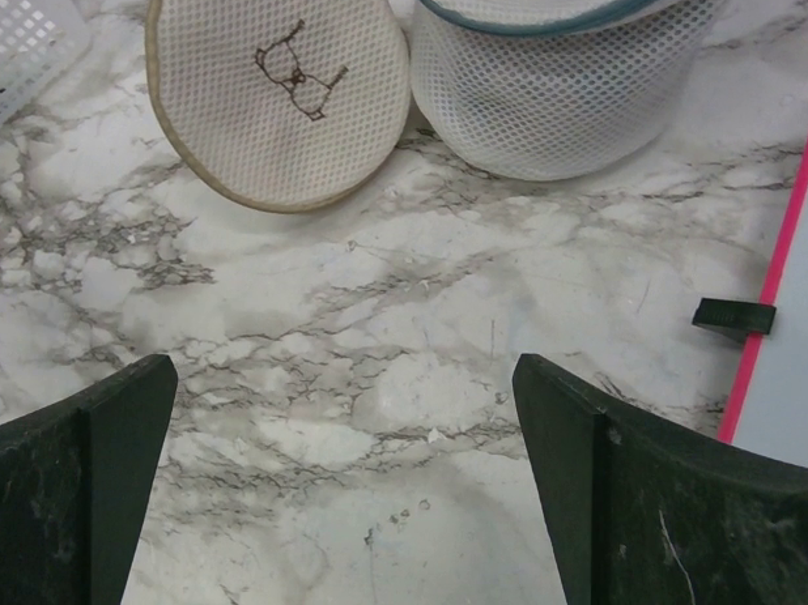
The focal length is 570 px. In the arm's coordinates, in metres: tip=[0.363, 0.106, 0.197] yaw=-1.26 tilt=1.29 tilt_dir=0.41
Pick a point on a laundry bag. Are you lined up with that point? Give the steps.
Laundry bag: pixel (552, 56)
Spot straight below the gripper: (461, 448)
Gap right in the image ≈ 0.074 m
Gap up in the image ≈ 0.174 m
Image right, in the arm's axes = (cos(yaw), sin(yaw)) = (cos(-1.26), sin(-1.26)) = (0.306, -0.952)
Image up, in the arm's axes = (-sin(yaw), cos(yaw)) = (0.952, 0.306)
Move = gap right × image right + gap up × image up = 0.074 × (0.306, -0.952) + 0.174 × (0.952, 0.306) = (0.188, -0.017) m
New position = tip + move = (0.363, 0.106) + (0.188, -0.017) = (0.551, 0.089) m
Distance to move = √(0.188² + (-0.017)²) = 0.189 m
Lined up (within 0.02 m)? 0.189 ≥ 0.02, so no
